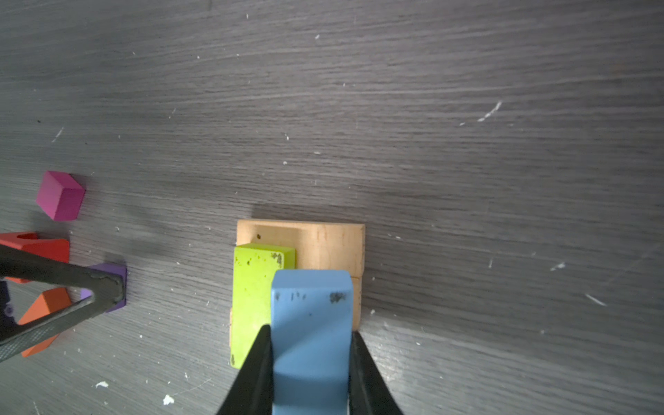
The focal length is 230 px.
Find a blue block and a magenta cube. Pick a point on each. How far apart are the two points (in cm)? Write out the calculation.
Blue block: at (310, 309), depth ≈ 8.0 cm
Magenta cube: at (59, 195), depth ≈ 19.1 cm
Difference in the image plane ≈ 21.6 cm
Depth difference = 19.1 − 8.0 = 11.1 cm
Straight-line distance = √(difference in the image plane² + depth difference²) = √(21.6² + 11.1²) = 24.3 cm
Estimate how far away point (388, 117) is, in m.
0.126
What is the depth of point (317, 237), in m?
0.125
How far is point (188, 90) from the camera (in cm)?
16.8
